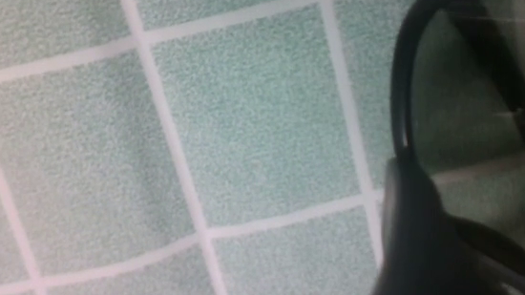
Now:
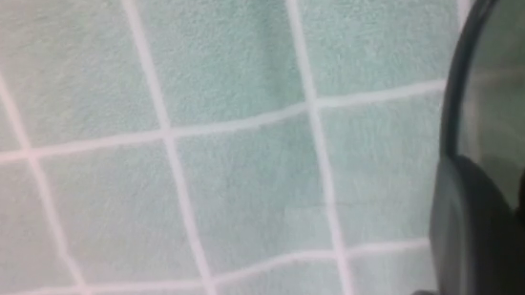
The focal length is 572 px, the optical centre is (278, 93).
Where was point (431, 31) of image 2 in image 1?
[322, 151]
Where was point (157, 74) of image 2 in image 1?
[21, 218]
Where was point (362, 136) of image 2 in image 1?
[261, 266]
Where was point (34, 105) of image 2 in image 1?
out of view
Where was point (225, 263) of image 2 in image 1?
out of view
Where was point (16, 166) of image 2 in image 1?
out of view
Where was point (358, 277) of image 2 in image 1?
out of view
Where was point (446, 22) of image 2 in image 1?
[336, 140]
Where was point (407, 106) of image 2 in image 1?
[306, 230]
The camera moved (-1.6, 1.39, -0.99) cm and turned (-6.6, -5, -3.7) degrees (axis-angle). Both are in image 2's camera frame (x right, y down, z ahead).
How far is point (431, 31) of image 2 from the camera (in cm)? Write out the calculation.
Match in image 1: (322, 151)
Lens distortion: small
Without the rotation = (322, 151) rotated by (6.6, 5, 3.7) degrees = (371, 90)
Parallax in x = 371 − 431 = -60 px
Pixels from centre = 371 − 278 = 93 px
Depth = (focal length × move right − pixels from centre × move ahead) / parallax = (572 × (-1.6) − 93 × (-0.99)) / (-60) = (-915.2 − (-92.07)) / (-60) = -823.13 / (-60) = 13.7 cm
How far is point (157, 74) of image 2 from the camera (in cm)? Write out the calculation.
Match in image 1: (21, 218)
Lens distortion: small
Without the rotation = (21, 218) rotated by (6.6, 5, 3.7) degrees = (77, 133)
Parallax in x = 77 − 157 = -80 px
Pixels from centre = 77 − 278 = -201 px
Depth = (focal length × move right − pixels from centre × move ahead) / parallax = (572 × (-1.6) − (-201) × (-0.99)) / (-80) = (-915.2 − 198.99) / (-80) = -1114.19 / (-80) = 13.9 cm
